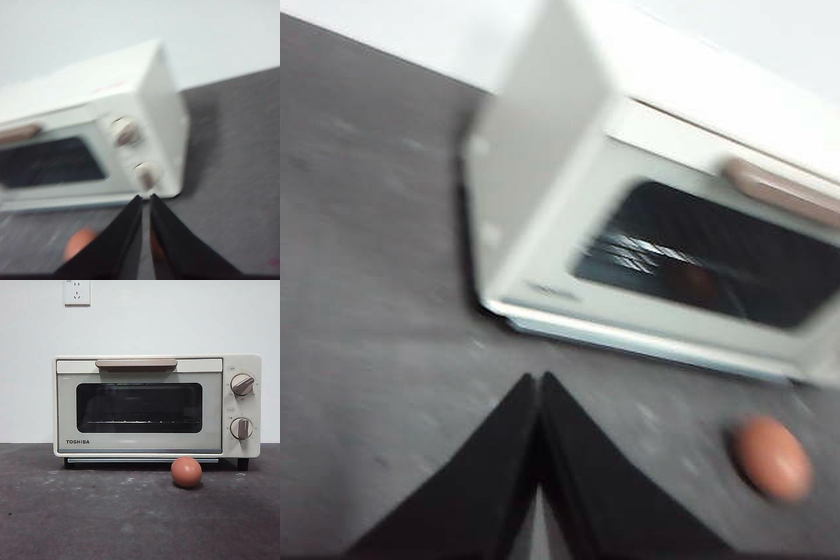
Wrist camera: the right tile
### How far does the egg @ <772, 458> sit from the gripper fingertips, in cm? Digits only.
37

